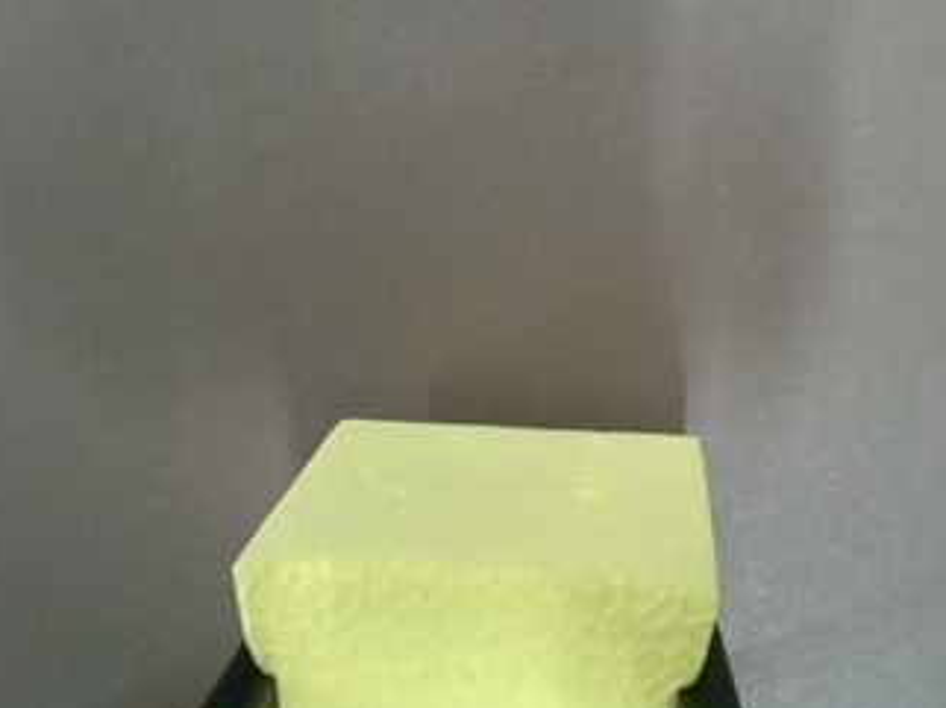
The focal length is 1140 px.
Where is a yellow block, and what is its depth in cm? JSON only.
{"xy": [477, 603], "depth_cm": 13.4}
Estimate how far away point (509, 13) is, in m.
0.19
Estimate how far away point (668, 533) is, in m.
0.15
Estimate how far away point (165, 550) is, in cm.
21.1
